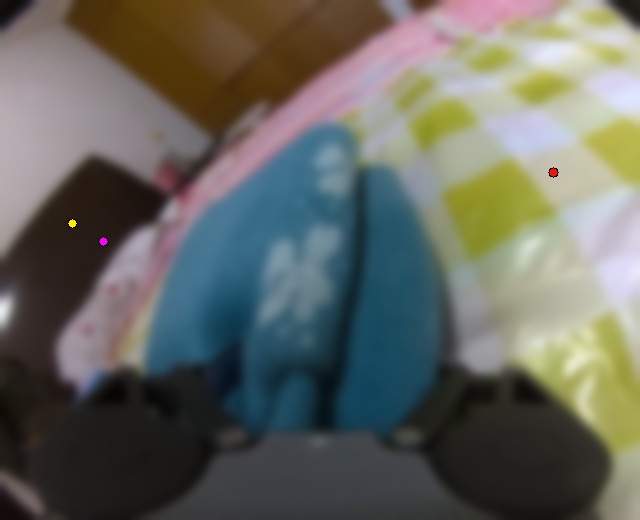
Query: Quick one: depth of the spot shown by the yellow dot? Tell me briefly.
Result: Depth: 1001mm.
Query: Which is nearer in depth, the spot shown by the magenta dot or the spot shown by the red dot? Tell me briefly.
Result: That's the spot shown by the red dot.
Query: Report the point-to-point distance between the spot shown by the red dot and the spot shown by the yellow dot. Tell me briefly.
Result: Approximately 1553mm.
